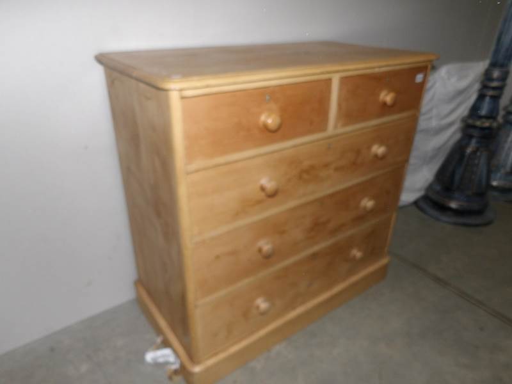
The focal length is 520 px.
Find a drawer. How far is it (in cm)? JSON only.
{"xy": [292, 174], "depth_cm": 177.5}
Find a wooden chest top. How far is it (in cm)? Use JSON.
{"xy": [249, 62], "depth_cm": 167.4}
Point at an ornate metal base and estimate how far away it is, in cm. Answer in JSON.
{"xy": [454, 214], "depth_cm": 299.1}
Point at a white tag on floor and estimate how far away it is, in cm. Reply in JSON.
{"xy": [162, 357], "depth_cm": 199.7}
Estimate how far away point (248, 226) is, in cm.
174.2
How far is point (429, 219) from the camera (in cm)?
301.2
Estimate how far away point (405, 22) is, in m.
2.684
